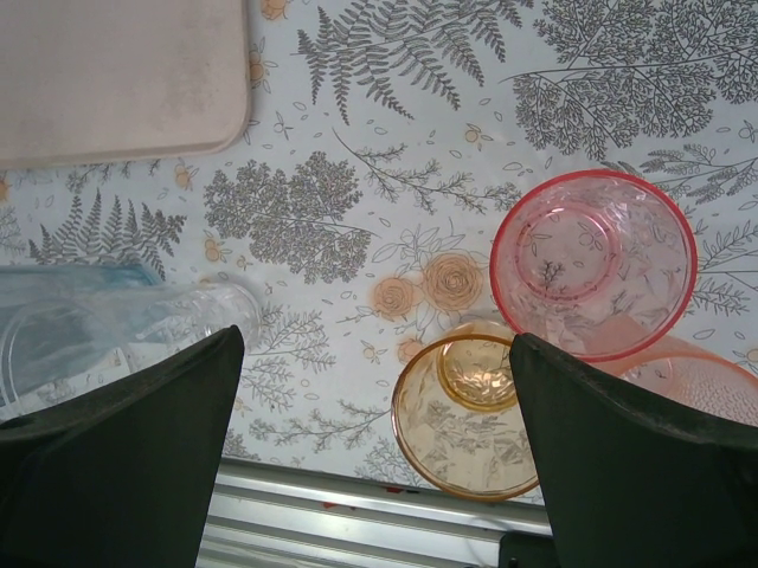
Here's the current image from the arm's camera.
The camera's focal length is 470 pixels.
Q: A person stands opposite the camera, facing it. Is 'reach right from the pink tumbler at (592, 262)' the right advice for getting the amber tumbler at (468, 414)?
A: Yes.
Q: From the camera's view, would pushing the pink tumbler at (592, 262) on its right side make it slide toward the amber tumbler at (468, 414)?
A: Yes.
